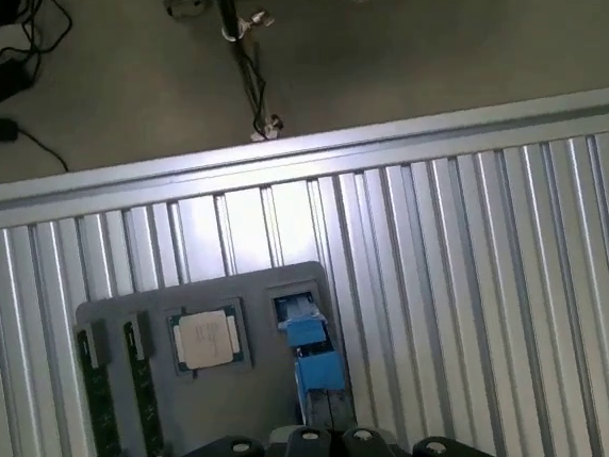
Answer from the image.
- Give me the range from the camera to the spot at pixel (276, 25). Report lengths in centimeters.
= 121.9
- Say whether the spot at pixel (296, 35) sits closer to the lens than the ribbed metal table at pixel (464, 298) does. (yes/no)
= No.
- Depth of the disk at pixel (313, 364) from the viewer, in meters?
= 0.184
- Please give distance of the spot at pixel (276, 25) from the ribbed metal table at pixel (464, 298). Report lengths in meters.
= 1.104
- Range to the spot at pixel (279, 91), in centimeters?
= 120.4
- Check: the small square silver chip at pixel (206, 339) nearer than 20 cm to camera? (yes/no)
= No.
